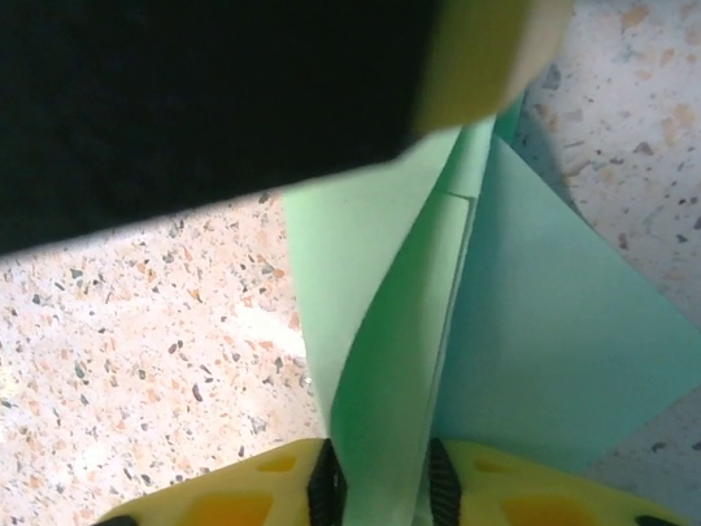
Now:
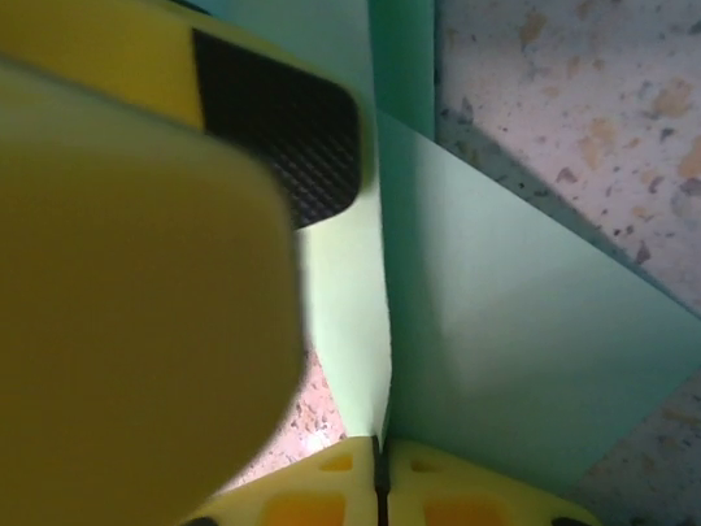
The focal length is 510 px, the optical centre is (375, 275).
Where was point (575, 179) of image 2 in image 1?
[652, 153]
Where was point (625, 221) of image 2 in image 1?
[690, 193]
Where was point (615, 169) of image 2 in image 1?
[690, 149]
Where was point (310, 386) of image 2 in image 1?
[299, 338]
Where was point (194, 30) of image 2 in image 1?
moved
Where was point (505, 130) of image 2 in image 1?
[591, 101]
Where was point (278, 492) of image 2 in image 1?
on the gripper
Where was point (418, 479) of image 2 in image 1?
on the gripper
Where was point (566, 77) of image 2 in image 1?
[659, 64]
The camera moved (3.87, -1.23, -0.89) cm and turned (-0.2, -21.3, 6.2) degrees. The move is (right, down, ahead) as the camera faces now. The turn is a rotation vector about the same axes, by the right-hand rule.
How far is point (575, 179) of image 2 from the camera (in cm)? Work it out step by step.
Match in image 1: (652, 153)
Lens distortion: small
Without the rotation = (652, 153) rotated by (0.2, 21.3, -6.2) degrees = (955, 55)
Shift in x = 955 − 575 = 380 px
Pixels from centre = 955 − 375 = 580 px
Depth = (focal length × move right − pixels from centre × move ahead) ÷ shift = (510 × 3.87 − 580 × (-0.89)) ÷ 380 = (1973.7 − (-516.2)) ÷ 380 = 2489.9 ÷ 380 = 6.6 cm
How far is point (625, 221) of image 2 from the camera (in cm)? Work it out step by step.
Match in image 1: (690, 193)
Lens distortion: small
Without the rotation = (690, 193) rotated by (0.2, 21.3, -6.2) degrees = (1033, 97)
Shift in x = 1033 − 625 = 408 px
Pixels from centre = 1033 − 375 = 658 px
Depth = (focal length × move right − pixels from centre × move ahead) ÷ shift = (510 × 3.87 − 658 × (-0.89)) ÷ 408 = (1973.7 − (-585.62)) ÷ 408 = 2559.32 ÷ 408 = 6.3 cm
